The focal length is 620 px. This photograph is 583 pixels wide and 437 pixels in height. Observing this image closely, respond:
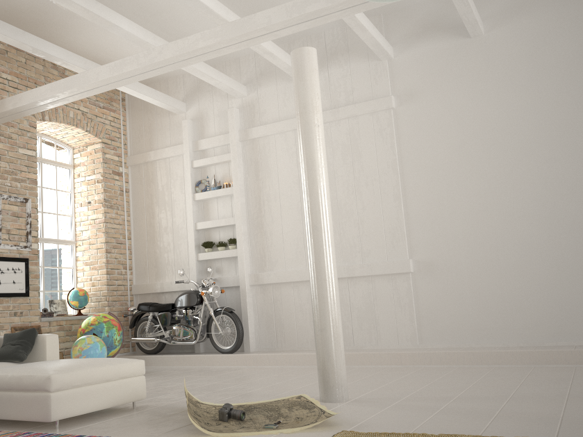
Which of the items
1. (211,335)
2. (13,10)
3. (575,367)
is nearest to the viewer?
(575,367)

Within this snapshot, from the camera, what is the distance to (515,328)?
26.0ft

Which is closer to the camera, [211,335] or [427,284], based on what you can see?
[427,284]

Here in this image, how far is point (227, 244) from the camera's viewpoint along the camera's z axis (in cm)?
963

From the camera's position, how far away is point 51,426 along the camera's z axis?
14.9 feet

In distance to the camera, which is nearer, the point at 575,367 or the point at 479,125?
the point at 575,367

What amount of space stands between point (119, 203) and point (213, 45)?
4709 millimetres

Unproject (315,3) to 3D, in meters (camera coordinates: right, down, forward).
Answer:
(0.21, -1.99, 5.82)

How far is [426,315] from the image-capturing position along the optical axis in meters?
8.34

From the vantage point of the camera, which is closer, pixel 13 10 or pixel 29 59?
pixel 13 10

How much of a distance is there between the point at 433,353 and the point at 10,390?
16.3 feet

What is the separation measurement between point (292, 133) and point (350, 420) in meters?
5.62

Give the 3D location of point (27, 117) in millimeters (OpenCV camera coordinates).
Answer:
(-3808, -1475, 8534)

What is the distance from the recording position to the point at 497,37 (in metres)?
8.32

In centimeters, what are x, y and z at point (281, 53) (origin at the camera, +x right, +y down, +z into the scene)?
(-14, -224, 845)

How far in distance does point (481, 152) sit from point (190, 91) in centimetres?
466

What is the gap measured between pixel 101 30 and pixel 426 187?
16.1 ft

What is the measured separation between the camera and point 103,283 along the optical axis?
9683 mm

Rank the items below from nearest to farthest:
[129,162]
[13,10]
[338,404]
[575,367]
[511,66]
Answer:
[338,404] → [575,367] → [13,10] → [511,66] → [129,162]

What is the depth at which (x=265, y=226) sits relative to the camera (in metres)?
9.38

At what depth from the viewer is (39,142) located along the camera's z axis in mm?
9588

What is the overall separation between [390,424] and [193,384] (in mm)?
3235

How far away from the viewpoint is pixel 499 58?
8286 mm
